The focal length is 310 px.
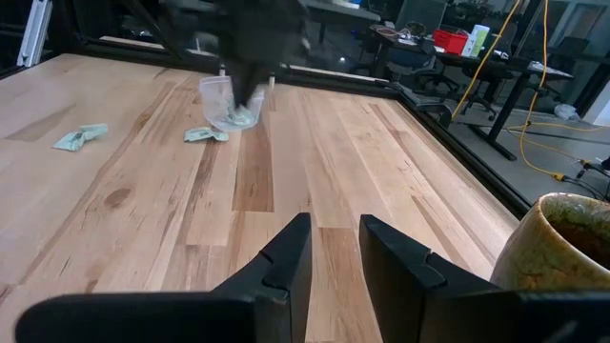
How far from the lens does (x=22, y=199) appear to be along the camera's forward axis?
274mm

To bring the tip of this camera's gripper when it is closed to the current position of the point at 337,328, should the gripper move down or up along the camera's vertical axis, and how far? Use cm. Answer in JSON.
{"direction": "down", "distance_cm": 9.7}

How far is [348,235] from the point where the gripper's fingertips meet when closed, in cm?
21.5

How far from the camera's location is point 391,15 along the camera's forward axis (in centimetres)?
318.5

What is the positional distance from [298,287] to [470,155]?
52.9 centimetres

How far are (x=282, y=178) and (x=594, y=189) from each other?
3803 millimetres

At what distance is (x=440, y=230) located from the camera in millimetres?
354

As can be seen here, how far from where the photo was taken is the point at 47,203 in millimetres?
275

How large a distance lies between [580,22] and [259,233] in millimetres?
5753

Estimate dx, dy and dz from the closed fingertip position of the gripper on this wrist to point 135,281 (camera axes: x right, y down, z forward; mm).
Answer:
(-141, 63, 120)

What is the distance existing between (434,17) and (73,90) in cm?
317.3

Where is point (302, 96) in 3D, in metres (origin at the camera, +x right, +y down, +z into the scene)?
(-0.017, -0.161, 0.655)

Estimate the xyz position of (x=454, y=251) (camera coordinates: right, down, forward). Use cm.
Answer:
(15.3, 8.4, 32.8)

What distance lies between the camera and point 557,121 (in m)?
4.62

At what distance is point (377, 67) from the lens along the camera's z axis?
9.810ft

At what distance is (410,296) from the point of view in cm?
6.5

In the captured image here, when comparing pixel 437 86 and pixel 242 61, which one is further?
pixel 437 86

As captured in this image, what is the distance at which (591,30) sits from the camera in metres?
4.14

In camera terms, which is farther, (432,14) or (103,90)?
(432,14)

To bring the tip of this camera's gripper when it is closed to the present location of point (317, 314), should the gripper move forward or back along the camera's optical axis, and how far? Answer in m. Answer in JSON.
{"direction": "forward", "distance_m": 0.126}

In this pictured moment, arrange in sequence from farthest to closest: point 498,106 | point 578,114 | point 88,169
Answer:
point 578,114, point 498,106, point 88,169

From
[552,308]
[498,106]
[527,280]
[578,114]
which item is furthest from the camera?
[578,114]

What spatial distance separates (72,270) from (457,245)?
1.165ft

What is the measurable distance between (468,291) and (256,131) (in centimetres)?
44.3

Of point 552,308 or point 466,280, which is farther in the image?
point 466,280

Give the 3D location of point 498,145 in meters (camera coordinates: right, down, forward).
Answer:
(2.063, -0.300, 3.360)

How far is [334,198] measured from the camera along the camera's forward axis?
36.7cm
